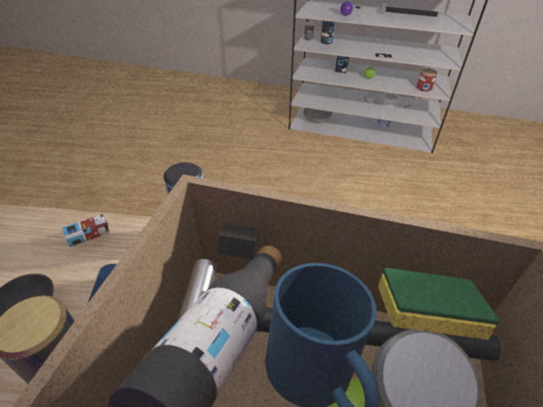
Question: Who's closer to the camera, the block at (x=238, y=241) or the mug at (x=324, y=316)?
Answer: the mug

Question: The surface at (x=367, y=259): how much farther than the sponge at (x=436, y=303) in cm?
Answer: approximately 11.1 cm

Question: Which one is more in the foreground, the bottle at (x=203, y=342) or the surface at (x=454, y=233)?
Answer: the bottle at (x=203, y=342)

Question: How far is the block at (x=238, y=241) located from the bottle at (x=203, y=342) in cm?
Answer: approximately 14.9 cm

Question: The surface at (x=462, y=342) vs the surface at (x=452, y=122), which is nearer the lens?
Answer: the surface at (x=462, y=342)

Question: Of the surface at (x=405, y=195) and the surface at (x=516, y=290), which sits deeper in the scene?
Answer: the surface at (x=405, y=195)

